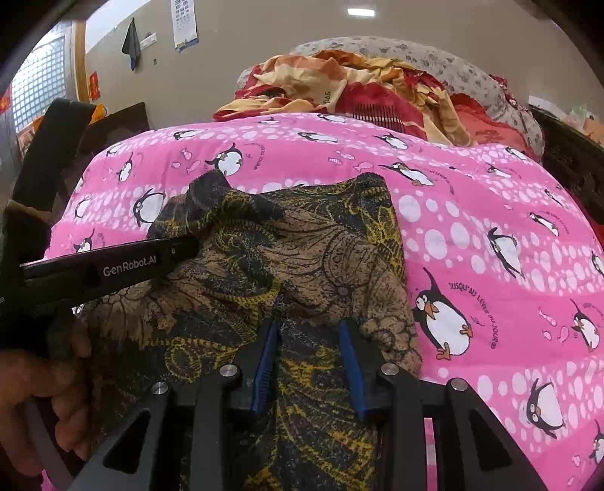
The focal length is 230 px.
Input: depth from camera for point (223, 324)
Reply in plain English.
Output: The estimated depth of point (223, 324) from the camera is 114 mm.
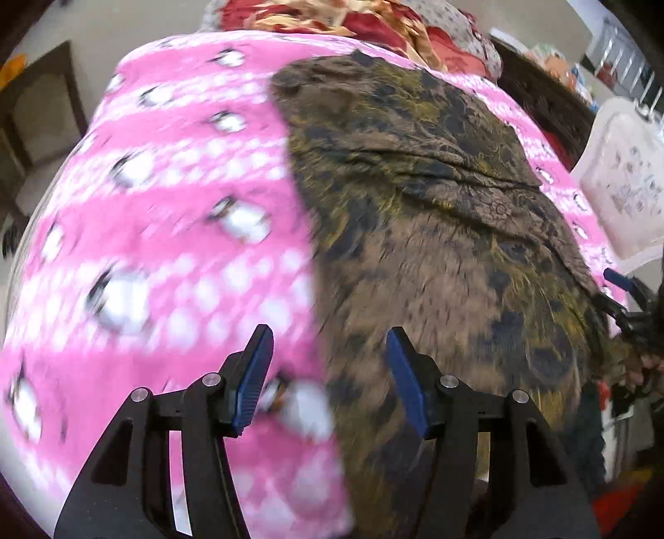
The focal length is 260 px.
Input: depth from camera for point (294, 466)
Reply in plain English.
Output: The estimated depth of point (294, 466) from the camera is 111 mm.
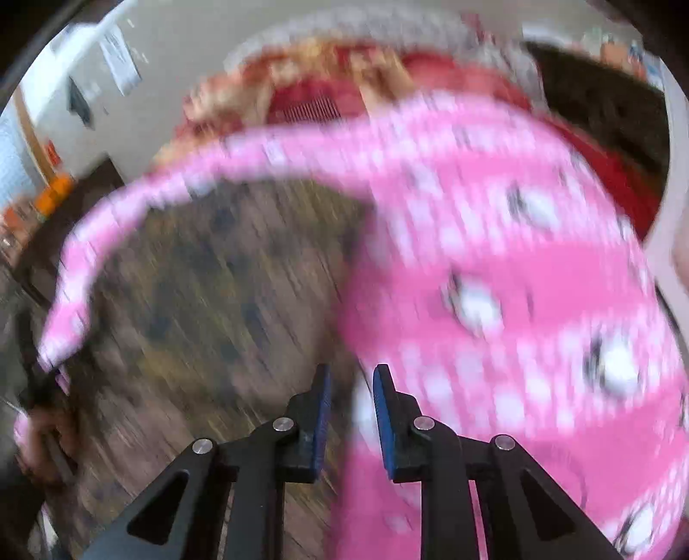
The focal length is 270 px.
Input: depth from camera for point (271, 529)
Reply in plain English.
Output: The estimated depth of point (271, 529) from the camera is 40 mm.
